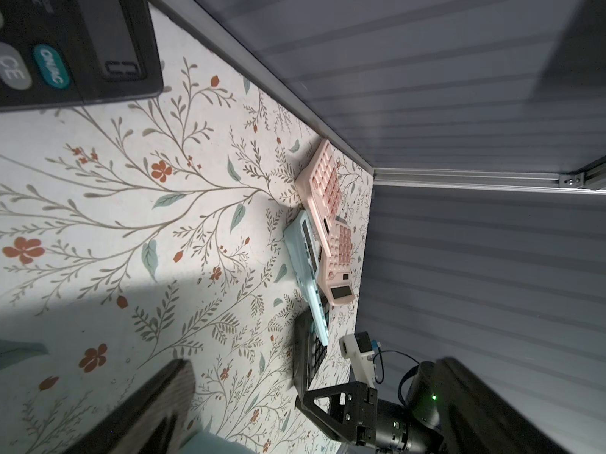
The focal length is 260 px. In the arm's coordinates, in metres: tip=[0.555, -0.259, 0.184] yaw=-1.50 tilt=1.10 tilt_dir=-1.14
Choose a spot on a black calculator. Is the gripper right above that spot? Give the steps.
Black calculator: at (36, 54)
Going straight down, the gripper lands at: (99, 288)
Offset right in the picture ≈ -0.024 m
Offset up in the picture ≈ 0.121 m
Picture right, in the arm's axes = (cos(yaw), sin(yaw)) = (cos(-1.50), sin(-1.50)) = (0.071, -0.997)
Picture up, in the arm's axes = (-sin(yaw), cos(yaw)) = (0.997, 0.071)
Move = offset right × picture right + offset up × picture up = -0.024 × (0.071, -0.997) + 0.121 × (0.997, 0.071) = (0.119, 0.033) m
New position = tip + move = (0.555, -0.259) + (0.119, 0.033) = (0.674, -0.226) m
Length of the move = √(0.119² + 0.033²) = 0.123 m
Lined up (within 0.02 m)? 0.123 ≥ 0.02, so no
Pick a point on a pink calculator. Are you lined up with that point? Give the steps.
Pink calculator: at (316, 183)
Going straight down, the gripper lands at: (99, 288)
Offset right in the picture ≈ 0.251 m
Offset up in the picture ≈ 0.067 m
Picture right, in the arm's axes = (cos(yaw), sin(yaw)) = (cos(-1.50), sin(-1.50)) = (0.071, -0.997)
Picture up, in the arm's axes = (-sin(yaw), cos(yaw)) = (0.997, 0.071)
Move = offset right × picture right + offset up × picture up = 0.251 × (0.071, -0.997) + 0.067 × (0.997, 0.071) = (0.085, -0.245) m
New position = tip + move = (0.555, -0.259) + (0.085, -0.245) = (0.640, -0.504) m
Length of the move = √(0.085² + (-0.245)²) = 0.259 m
Lined up (within 0.02 m)? 0.259 ≥ 0.02, so no
